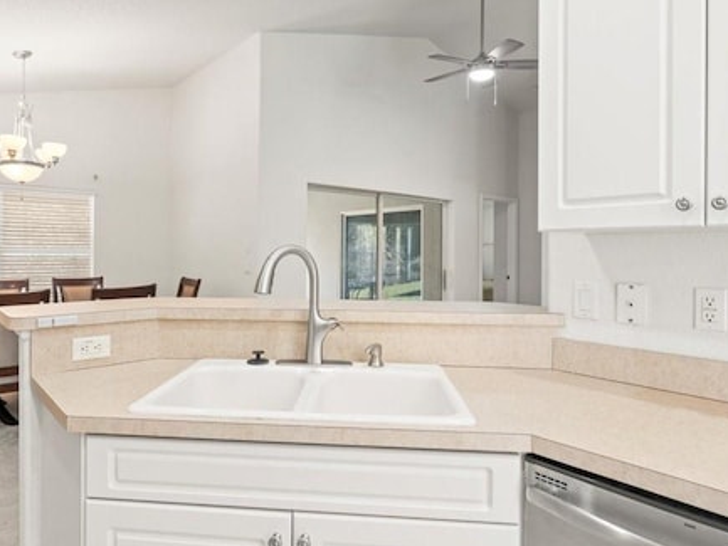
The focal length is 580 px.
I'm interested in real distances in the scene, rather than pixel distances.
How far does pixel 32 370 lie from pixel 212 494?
29.2 inches

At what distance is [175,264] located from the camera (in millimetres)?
6205

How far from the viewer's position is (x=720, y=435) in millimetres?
1230

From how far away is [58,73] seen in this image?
4930mm

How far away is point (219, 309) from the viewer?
6.29 ft

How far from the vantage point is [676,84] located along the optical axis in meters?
1.28

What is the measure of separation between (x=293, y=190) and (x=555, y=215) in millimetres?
3635

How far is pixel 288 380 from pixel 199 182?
14.4ft

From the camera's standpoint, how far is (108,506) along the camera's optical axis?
125 centimetres

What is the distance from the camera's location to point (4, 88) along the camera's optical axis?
5.07m

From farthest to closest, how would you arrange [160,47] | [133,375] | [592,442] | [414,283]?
[414,283] → [160,47] → [133,375] → [592,442]

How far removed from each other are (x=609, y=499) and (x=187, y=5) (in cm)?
402

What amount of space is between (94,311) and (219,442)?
0.77 m

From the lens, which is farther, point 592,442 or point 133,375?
point 133,375

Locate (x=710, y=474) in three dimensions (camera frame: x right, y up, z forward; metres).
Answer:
(0.57, -0.33, 1.01)

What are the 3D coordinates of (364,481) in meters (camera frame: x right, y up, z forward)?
(0.00, -0.43, 1.21)

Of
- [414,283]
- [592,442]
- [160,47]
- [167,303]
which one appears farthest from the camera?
[414,283]

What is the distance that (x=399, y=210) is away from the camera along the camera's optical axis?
595cm

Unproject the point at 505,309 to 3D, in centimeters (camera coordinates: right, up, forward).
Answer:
(47, -12, 201)

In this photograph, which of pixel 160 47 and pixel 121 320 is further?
pixel 160 47

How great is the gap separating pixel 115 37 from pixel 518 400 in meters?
4.18

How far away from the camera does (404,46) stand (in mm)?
5699

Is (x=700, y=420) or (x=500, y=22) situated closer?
(x=700, y=420)
